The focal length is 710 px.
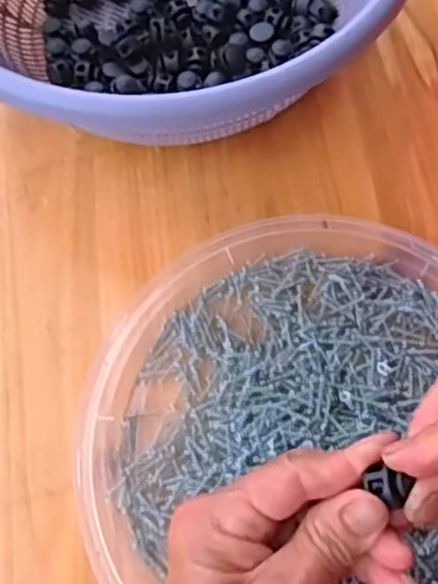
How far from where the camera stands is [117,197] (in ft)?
1.416

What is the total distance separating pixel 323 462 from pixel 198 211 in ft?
0.651

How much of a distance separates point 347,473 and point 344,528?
0.063ft

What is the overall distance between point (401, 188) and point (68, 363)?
0.712ft

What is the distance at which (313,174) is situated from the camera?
1.398ft

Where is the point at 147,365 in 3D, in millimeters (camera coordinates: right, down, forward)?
(-38, 38, 388)

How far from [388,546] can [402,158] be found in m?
0.242

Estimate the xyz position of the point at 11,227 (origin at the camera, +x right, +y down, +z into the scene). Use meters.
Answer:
(-0.123, -0.039, 0.426)

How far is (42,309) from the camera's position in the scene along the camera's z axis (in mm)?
407

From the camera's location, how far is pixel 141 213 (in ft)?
1.399

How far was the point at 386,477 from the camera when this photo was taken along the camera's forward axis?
10.32 inches

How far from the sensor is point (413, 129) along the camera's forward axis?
1.413ft

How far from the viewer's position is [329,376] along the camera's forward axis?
370 mm

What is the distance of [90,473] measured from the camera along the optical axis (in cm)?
36.5

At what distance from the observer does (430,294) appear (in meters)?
0.382

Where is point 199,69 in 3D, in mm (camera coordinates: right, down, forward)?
(-12, -141, 437)

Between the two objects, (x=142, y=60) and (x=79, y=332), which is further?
(x=142, y=60)

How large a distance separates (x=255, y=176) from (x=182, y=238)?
2.39 inches

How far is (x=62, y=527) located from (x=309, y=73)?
0.254 m

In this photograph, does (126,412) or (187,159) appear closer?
(126,412)
